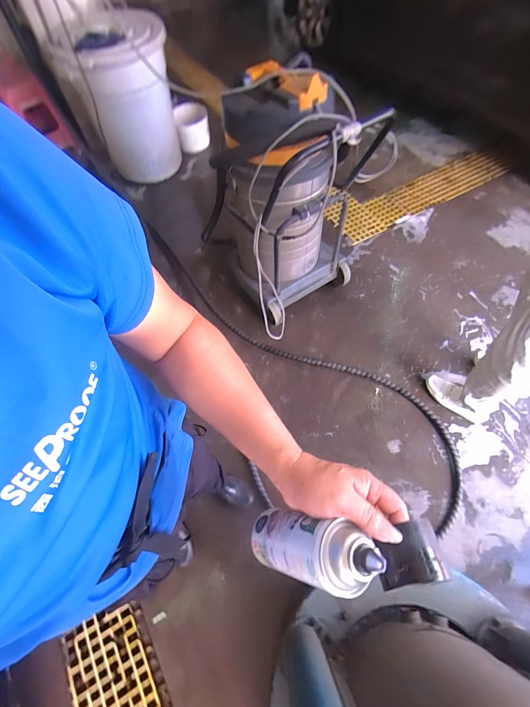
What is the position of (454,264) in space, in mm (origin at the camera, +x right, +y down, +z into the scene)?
(1210, -564, 2043)

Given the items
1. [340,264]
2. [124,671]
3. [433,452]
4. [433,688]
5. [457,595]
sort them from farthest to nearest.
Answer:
[340,264] → [433,452] → [124,671] → [457,595] → [433,688]

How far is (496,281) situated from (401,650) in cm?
197.2

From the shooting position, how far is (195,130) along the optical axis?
2.38 m

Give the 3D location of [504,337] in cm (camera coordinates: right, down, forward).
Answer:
(81.7, -5.5, 109.3)

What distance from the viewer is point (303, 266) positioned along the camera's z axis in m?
1.68

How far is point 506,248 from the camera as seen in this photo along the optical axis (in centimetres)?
212.2

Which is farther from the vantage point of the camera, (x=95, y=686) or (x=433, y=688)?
(x=95, y=686)

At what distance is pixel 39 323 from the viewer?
0.17 m

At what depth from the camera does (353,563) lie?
0.904 feet

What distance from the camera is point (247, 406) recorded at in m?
0.36

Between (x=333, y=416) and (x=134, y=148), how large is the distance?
6.521 feet

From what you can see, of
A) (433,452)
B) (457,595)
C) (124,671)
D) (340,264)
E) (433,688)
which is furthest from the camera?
(340,264)

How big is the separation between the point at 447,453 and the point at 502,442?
262 mm

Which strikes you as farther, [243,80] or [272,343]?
[272,343]

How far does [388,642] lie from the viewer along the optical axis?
860 millimetres

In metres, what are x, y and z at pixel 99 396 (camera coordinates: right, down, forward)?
(-0.107, 0.028, 0.208)

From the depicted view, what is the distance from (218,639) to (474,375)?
1367 mm

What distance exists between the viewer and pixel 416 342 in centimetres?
173.5

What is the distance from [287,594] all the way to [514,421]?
1.25m

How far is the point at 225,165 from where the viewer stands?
4.131 feet

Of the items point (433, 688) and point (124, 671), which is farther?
point (124, 671)

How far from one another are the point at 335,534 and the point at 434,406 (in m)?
1.44
